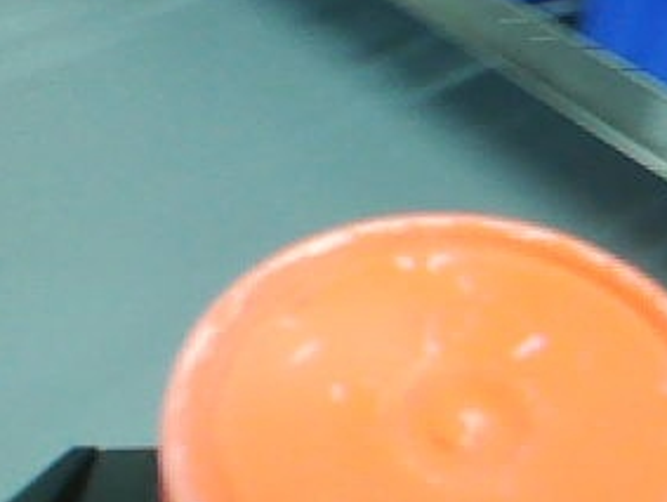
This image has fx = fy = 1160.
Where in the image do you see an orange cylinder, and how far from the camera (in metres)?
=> (458, 427), 0.10 metres
